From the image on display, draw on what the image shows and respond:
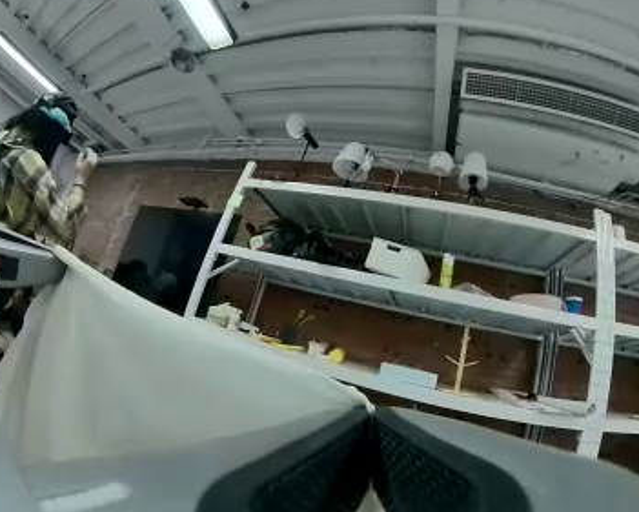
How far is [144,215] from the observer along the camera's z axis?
2.178 meters

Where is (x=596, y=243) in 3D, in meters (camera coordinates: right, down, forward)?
(1.226, -0.079, 0.856)

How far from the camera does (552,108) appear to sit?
1077 millimetres

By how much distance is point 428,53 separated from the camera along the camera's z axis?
1412 mm

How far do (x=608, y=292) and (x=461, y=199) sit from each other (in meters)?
1.191

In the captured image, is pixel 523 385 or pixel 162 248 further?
pixel 162 248

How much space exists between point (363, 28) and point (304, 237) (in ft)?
4.437

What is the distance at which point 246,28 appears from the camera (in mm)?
1634

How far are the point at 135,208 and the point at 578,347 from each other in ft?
14.010

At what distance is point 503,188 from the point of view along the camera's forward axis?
1.744m

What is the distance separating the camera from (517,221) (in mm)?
1022

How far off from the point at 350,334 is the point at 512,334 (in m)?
1.033

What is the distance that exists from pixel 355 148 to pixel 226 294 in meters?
1.456

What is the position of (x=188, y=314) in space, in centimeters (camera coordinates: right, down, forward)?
(-70.0, 29.8, 141.7)

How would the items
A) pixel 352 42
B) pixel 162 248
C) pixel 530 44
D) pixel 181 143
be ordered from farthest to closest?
pixel 181 143 → pixel 162 248 → pixel 352 42 → pixel 530 44

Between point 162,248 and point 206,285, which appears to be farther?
point 162,248

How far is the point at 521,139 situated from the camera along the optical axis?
133.5 centimetres

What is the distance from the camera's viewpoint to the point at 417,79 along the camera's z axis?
161.4 cm

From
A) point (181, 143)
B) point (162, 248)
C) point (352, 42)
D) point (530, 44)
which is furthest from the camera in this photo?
point (181, 143)

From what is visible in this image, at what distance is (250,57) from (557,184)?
2475 mm

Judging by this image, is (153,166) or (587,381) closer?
(587,381)

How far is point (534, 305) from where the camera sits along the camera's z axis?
0.902m

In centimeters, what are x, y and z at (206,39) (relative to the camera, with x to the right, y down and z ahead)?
(-70.7, -125.8, 138.5)
